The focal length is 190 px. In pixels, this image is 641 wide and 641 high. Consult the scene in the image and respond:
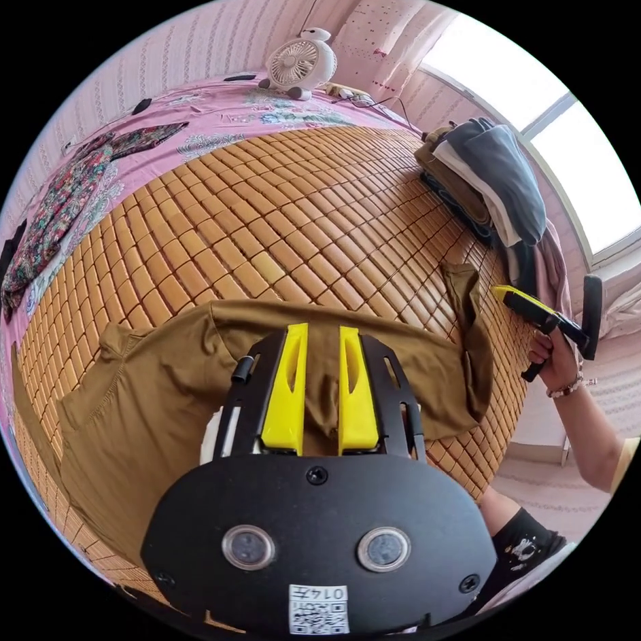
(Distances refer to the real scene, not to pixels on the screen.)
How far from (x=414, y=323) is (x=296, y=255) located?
0.520 feet

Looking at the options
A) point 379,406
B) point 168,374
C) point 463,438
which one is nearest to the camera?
point 379,406

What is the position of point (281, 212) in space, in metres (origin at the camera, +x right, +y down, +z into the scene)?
(-0.048, -0.131, 0.209)

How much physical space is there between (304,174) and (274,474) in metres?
0.32

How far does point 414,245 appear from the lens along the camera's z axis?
0.26m

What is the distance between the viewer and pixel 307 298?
188mm

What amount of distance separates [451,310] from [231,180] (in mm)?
361

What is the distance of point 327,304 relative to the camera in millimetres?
193

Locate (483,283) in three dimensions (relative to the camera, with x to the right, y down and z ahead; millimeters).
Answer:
(319, -75, 290)

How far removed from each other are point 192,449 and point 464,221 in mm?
588

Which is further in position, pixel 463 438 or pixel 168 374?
pixel 463 438

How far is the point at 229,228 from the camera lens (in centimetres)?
18.4

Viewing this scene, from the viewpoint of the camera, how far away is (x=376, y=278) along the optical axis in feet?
0.71

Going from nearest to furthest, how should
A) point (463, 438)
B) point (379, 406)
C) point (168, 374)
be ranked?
point (379, 406) → point (168, 374) → point (463, 438)

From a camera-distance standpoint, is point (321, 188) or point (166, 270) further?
point (321, 188)

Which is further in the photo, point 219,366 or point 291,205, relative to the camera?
point 291,205

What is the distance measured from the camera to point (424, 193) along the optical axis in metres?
0.31

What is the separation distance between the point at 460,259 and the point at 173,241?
434 mm

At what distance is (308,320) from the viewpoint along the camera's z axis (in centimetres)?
18.2

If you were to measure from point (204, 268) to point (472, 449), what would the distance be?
433 millimetres

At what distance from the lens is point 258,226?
0.19m

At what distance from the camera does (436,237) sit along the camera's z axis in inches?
10.99

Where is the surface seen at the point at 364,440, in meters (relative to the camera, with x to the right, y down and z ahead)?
(0.016, 0.042, 0.059)
